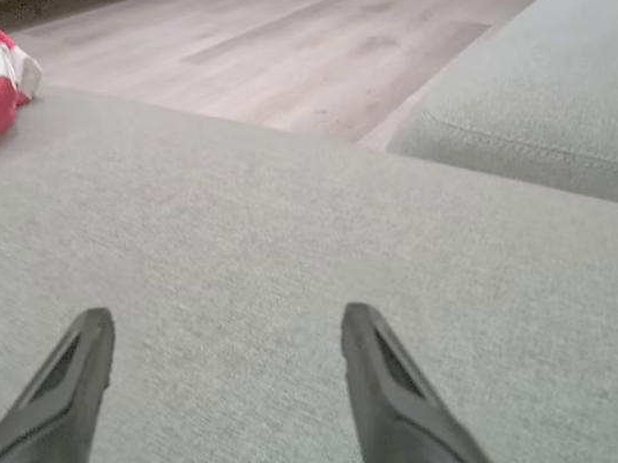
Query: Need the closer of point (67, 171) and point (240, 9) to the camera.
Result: point (67, 171)
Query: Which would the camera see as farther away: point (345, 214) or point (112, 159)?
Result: point (112, 159)
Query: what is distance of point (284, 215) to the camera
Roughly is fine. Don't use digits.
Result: eleven inches
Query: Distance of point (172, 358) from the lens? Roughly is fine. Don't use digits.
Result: seven inches
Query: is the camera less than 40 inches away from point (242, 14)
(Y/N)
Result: N
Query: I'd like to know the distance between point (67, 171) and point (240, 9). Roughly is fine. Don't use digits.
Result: eighty-nine inches
